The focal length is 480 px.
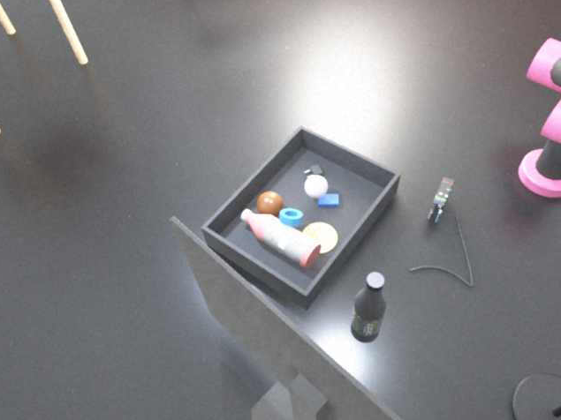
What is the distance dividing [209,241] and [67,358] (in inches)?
15.73

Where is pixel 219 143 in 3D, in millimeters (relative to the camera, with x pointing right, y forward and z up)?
(-175, 1382, 191)

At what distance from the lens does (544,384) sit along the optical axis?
0.94 meters

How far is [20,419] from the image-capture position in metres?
0.97

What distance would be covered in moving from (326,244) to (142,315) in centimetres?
45.4

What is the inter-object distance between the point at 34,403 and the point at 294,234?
650mm

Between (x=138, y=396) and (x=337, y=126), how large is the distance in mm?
872

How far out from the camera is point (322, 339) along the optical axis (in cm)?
103.2

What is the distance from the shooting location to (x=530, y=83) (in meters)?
1.45

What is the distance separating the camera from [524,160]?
1.24 m

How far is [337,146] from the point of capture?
4.099 feet

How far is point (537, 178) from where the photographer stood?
120.0 cm

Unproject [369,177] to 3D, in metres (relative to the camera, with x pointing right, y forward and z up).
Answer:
(0.231, 1.258, 0.084)

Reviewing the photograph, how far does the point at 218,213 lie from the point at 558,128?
78.6cm

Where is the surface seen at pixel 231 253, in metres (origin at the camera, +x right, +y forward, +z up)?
(-0.115, 1.121, -0.101)

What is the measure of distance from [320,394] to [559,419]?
0.52 metres

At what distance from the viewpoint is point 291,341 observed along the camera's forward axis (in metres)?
0.64

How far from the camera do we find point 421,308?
3.476 ft
